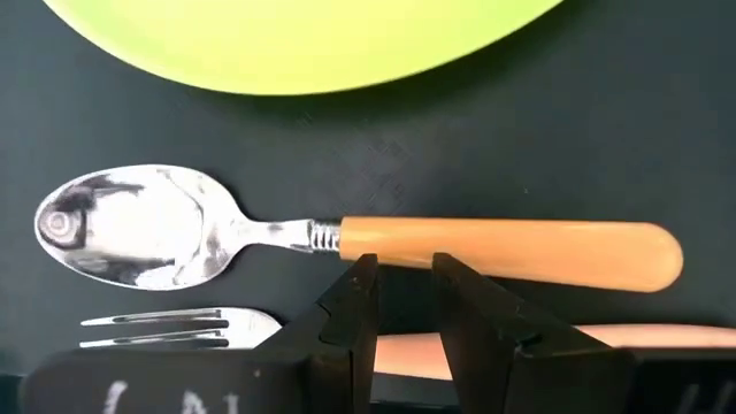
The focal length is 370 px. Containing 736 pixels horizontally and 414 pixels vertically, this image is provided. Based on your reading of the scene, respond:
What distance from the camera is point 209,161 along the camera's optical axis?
5.70 inches

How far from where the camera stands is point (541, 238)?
0.367 ft

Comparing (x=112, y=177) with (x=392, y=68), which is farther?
(x=112, y=177)

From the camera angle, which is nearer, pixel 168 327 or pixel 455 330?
pixel 455 330

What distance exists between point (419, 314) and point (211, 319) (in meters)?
0.08

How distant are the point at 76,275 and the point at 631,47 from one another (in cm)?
22.6

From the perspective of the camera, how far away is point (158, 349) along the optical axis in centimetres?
14.2

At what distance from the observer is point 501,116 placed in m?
0.13

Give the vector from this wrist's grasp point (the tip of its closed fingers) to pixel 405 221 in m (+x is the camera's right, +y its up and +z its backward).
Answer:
(0.001, 0.016, -0.011)

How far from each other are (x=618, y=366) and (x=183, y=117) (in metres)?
0.16

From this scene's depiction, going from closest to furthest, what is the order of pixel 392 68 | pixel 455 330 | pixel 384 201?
pixel 455 330 < pixel 392 68 < pixel 384 201

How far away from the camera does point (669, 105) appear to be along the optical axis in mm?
123

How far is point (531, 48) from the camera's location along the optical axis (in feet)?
0.42

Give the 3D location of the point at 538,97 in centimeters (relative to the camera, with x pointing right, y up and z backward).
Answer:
(5.8, 3.9, -12.9)

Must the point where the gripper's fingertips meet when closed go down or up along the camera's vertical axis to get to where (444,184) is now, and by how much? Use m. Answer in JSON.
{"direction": "up", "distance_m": 0.028}

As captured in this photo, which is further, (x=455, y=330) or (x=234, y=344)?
(x=234, y=344)

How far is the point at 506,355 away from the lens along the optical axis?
0.06m

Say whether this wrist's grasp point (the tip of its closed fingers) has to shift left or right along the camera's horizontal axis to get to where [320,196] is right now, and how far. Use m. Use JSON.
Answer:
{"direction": "left", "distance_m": 0.029}

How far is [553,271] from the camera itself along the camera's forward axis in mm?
112

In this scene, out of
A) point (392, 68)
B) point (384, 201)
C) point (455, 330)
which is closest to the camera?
point (455, 330)

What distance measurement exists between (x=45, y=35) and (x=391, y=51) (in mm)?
155

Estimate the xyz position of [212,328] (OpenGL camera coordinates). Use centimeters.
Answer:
(-6.0, -4.4, -13.9)

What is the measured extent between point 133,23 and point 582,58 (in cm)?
15.3

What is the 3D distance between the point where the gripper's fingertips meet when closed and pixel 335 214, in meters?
0.04

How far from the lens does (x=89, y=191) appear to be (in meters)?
0.14

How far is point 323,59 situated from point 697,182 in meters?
0.13

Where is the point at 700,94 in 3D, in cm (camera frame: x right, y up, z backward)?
(10.9, 3.8, -12.2)
